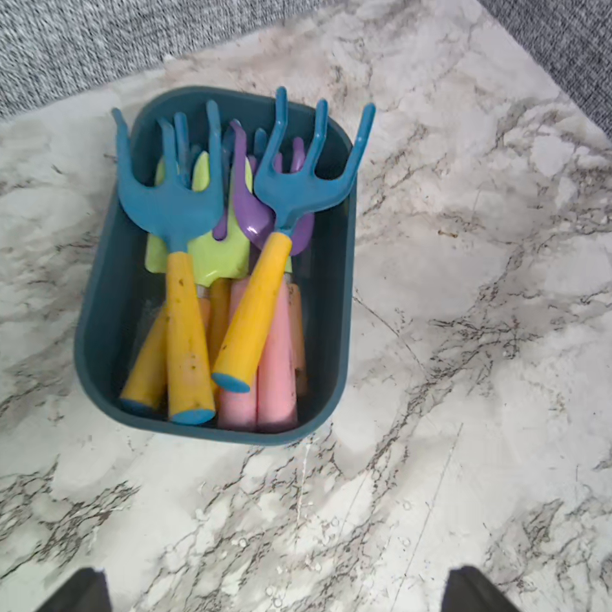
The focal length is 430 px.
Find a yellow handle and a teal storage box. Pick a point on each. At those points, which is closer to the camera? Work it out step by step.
Yellow handle: at (240, 354), depth ~ 24.5 cm
Teal storage box: at (123, 297), depth ~ 29.1 cm
Comparison: 24.5 < 29.1
Answer: yellow handle
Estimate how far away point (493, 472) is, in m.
0.314
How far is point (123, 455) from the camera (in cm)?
28.9
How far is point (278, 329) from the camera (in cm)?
27.2
